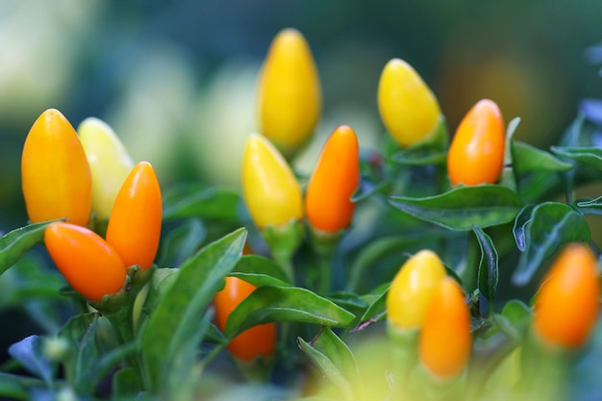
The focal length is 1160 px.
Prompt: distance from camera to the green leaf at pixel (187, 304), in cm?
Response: It's about 20.5 cm away.

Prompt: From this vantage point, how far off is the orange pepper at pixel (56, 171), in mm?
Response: It's about 231 mm away.

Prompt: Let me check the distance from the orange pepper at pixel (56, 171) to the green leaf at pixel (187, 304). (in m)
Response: Around 0.045 m.

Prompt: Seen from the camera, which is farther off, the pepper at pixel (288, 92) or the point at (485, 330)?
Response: That's the pepper at pixel (288, 92).

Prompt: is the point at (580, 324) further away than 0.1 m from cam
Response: yes

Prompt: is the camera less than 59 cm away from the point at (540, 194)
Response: yes

